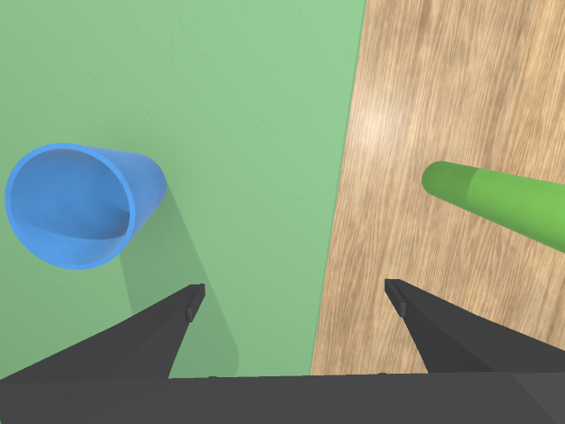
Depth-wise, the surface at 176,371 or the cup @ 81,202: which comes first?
The cup @ 81,202

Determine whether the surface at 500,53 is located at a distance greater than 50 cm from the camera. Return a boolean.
True

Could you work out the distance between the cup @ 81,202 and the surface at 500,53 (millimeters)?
970 mm

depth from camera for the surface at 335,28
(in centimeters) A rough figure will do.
27 cm

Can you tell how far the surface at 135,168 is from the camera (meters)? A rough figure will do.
0.23 m

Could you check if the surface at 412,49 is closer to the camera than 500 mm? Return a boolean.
False

